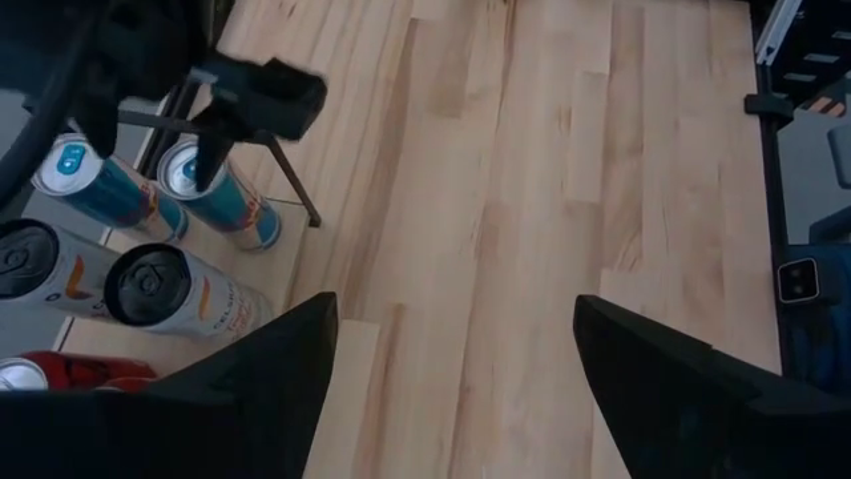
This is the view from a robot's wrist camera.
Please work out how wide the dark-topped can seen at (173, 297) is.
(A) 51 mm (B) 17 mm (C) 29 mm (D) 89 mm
A
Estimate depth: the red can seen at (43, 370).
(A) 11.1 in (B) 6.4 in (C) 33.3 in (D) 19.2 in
A
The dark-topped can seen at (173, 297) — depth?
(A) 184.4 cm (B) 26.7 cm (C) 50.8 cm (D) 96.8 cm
B
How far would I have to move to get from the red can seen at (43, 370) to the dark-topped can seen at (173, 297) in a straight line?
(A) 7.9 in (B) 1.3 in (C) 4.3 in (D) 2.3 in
C
